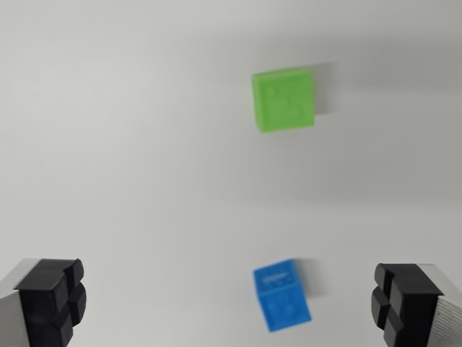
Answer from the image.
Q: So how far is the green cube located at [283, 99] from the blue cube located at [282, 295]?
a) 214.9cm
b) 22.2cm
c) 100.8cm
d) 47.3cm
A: b) 22.2cm
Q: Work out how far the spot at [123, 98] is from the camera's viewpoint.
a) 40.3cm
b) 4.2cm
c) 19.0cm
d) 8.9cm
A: a) 40.3cm
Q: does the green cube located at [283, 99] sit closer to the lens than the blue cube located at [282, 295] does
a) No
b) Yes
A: b) Yes
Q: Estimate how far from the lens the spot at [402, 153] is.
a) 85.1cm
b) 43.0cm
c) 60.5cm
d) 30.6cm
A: b) 43.0cm
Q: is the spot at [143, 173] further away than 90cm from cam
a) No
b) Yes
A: a) No
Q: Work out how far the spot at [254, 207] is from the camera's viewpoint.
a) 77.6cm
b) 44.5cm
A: b) 44.5cm
